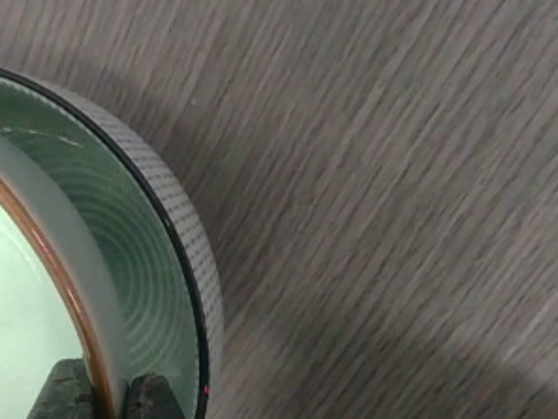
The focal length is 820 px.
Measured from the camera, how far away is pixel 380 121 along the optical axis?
191 mm

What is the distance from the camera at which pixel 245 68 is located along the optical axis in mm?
198

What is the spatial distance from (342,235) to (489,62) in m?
0.05

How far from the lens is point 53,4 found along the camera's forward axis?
20.9cm

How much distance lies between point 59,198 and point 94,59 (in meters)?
0.08

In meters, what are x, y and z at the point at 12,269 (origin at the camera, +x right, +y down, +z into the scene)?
(-0.054, 0.012, 0.158)

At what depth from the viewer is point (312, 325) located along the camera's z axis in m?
0.20

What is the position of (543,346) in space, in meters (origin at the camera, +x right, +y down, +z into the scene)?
(0.057, 0.031, 0.190)

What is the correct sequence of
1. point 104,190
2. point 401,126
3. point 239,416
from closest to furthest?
point 104,190 < point 401,126 < point 239,416

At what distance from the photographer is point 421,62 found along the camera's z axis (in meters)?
0.19

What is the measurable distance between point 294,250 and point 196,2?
6.4cm

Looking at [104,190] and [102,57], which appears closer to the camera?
[104,190]

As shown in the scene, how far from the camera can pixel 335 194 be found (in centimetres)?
19.8

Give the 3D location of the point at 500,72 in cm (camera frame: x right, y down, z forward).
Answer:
(4.5, -2.8, 18.2)

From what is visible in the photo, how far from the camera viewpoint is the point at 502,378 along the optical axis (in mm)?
194

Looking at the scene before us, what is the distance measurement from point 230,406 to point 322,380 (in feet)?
0.09

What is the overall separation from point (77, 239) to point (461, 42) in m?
0.10

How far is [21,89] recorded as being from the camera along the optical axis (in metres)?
0.15

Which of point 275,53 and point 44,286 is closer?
point 44,286

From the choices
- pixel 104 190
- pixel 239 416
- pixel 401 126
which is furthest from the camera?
pixel 239 416

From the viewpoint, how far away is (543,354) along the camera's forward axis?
190mm
